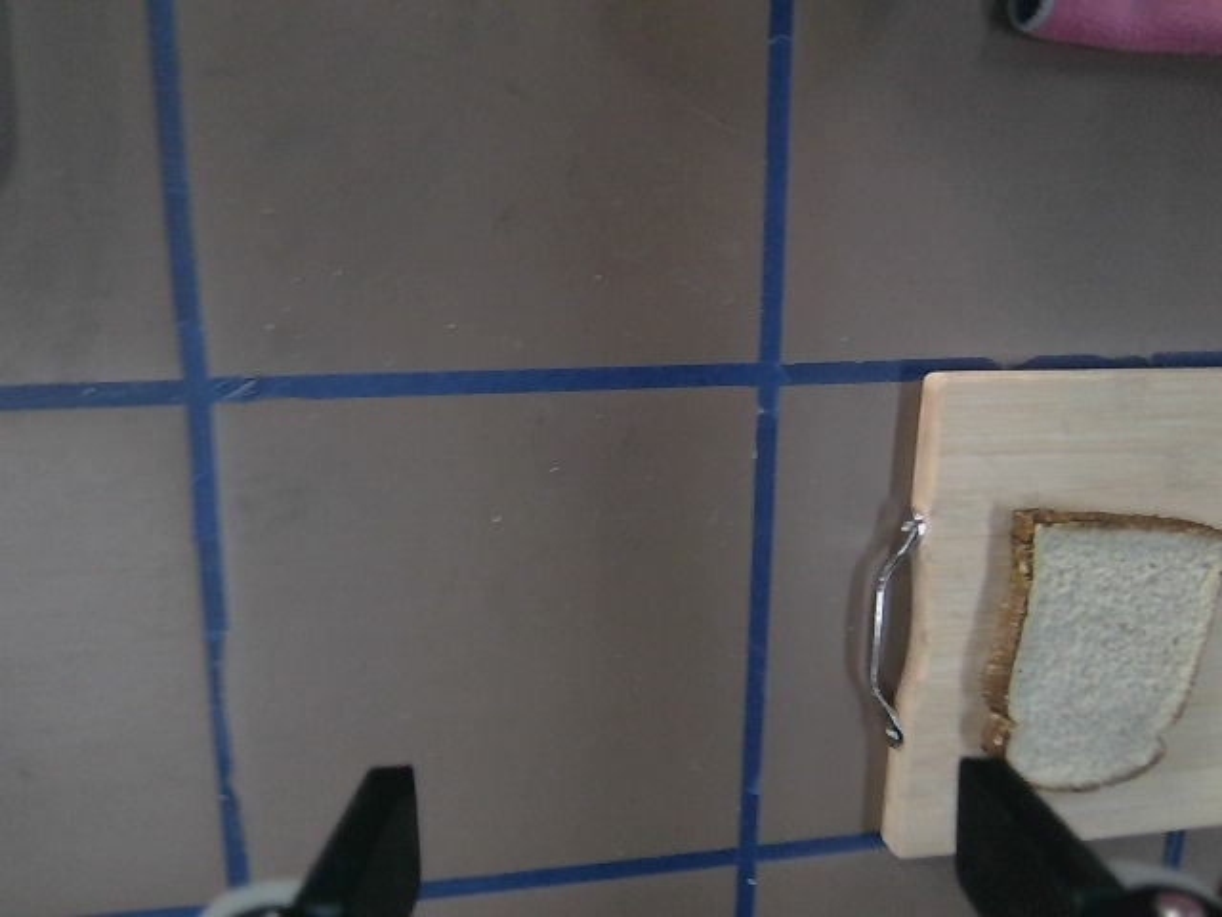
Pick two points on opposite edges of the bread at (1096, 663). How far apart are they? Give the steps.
Actual size ≈ 13.8 cm
Endpoints: (1074, 787), (1123, 517)
Size in the image = √((1123 − 1074)² + (787 − 517)²) = 274 px
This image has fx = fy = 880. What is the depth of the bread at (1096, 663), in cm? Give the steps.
Depth = focal length × actual size / size in the image = 880 × 13.8 / 274 = 44.3 cm
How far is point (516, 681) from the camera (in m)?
0.40
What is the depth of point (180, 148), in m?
0.33
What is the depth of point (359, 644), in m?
0.38
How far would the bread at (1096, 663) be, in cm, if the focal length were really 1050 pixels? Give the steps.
Depth = focal length × actual size / size in the image = 1050 × 13.8 / 274 = 52.9 cm
